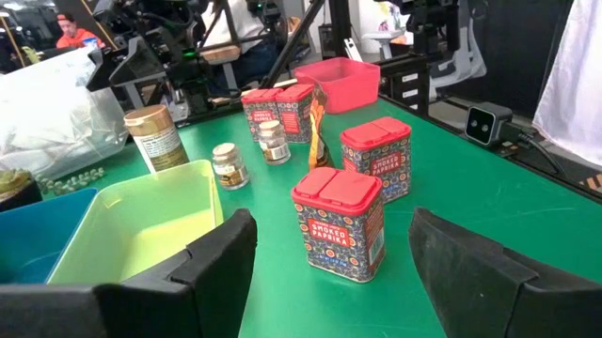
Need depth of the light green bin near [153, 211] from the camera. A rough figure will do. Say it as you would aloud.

Fourteen inches

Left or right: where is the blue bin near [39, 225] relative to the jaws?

Left

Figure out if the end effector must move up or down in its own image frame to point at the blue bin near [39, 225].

Down

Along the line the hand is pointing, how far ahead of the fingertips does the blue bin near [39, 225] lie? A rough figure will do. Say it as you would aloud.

Eight inches

